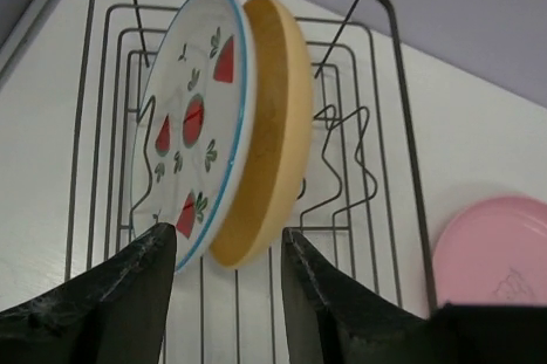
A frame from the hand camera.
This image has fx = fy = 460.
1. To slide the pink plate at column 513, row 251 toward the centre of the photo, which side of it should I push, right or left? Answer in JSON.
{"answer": "right"}
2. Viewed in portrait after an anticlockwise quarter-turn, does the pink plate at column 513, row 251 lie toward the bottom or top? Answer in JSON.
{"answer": "top"}
